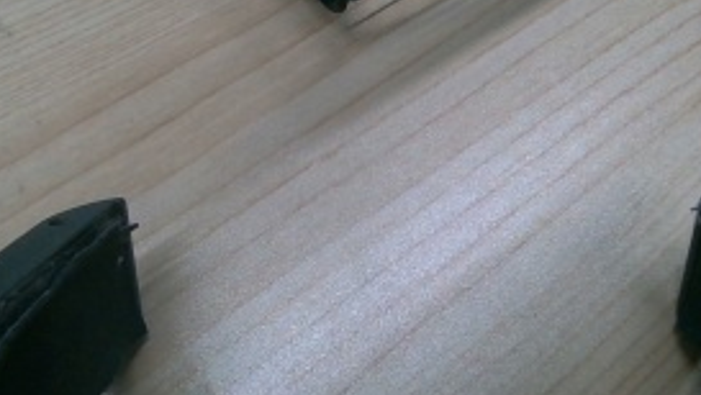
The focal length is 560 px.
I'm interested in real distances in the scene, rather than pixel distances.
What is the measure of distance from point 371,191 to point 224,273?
0.032 meters

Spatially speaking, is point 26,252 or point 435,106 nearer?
point 26,252

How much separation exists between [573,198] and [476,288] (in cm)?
2.7

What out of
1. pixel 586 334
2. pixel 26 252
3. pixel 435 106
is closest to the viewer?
pixel 26 252

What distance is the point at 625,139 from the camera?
114mm

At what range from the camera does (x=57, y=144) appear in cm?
11.3

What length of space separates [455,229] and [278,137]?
4.0 cm

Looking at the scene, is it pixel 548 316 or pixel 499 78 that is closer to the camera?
pixel 548 316

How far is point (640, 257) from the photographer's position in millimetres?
103

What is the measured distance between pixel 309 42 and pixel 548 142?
5.6 centimetres

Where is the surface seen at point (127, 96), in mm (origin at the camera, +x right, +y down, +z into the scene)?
(-48, -22, 118)

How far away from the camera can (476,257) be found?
0.337 ft

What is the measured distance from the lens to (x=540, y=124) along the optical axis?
11.5cm

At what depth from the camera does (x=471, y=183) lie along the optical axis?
0.359ft

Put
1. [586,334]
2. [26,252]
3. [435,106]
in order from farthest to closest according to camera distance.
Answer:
[435,106]
[586,334]
[26,252]

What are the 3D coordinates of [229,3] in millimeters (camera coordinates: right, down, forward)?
(-28, -46, 130)

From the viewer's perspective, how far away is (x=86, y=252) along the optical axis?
0.227 ft

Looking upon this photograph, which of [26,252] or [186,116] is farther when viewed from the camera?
[186,116]

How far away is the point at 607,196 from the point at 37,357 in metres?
0.098

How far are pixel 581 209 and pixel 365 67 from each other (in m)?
0.053

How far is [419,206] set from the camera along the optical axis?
0.107m

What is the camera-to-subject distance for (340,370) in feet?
0.309

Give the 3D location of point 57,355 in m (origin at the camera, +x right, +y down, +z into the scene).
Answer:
(-0.034, 0.018, 0.064)
